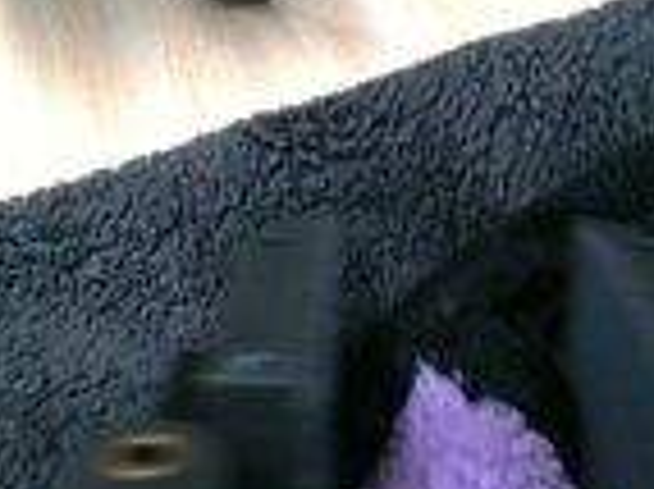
what is distance of the surface at (615, 226) to the camera
Reply in plain English. 9.1 cm or so.
Along the viewing direction, how far away is the surface at (619, 354)? Reply in plain English. Estimated at 7.8 cm.
depth from camera for the surface at (601, 258)
Reply in plain English. I'd say 8.4 cm.
Distance of the surface at (404, 130) from the lens? Reply in plain English. Around 11.7 cm.
